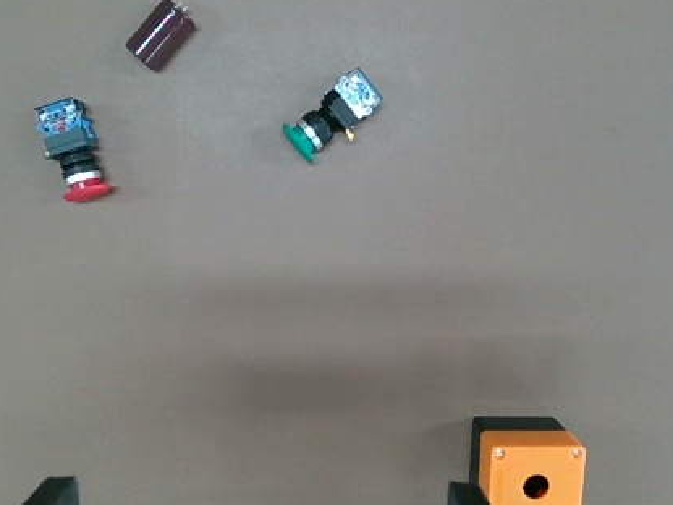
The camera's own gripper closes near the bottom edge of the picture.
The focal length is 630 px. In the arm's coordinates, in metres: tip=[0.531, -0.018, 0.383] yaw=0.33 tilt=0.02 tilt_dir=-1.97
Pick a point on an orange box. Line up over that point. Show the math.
Orange box: at (526, 462)
Spot straight below the gripper: (298, 277)
Offset right in the image ≈ 0.187 m
Offset up in the image ≈ -0.145 m
Image right, in the arm's axes = (cos(yaw), sin(yaw)) = (cos(0.33), sin(0.33)) = (0.946, 0.324)
Image up, in the arm's axes = (-sin(yaw), cos(yaw)) = (-0.324, 0.946)
Move = offset right × image right + offset up × image up = 0.187 × (0.946, 0.324) + (-0.145) × (-0.324, 0.946) = (0.224, -0.077) m
New position = tip + move = (0.531, -0.018) + (0.224, -0.077) = (0.755, -0.095) m
Length of the move = √(0.224² + (-0.077)²) = 0.237 m
Lined up before moving (within 0.02 m)? 0.237 ≥ 0.02, so no
